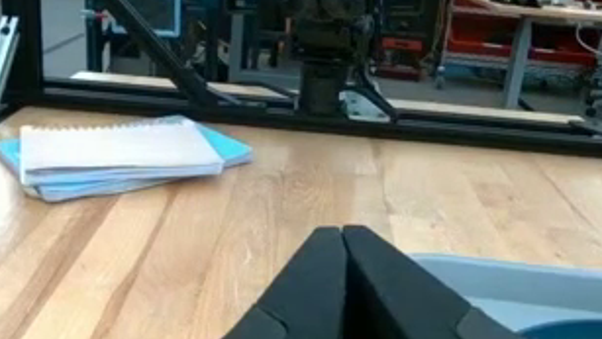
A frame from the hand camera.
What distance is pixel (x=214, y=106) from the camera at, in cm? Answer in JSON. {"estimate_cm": 75.0}
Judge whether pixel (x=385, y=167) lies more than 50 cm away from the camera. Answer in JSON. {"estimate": true}
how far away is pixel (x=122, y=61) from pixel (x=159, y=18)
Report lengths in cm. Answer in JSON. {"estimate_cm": 33.3}
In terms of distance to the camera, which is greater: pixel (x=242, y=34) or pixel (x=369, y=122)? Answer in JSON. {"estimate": "pixel (x=242, y=34)"}
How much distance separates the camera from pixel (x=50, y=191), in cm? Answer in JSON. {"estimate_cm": 51.9}
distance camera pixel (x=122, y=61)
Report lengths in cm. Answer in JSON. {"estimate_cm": 285.2}
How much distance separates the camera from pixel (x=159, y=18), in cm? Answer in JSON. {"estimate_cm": 264.9}
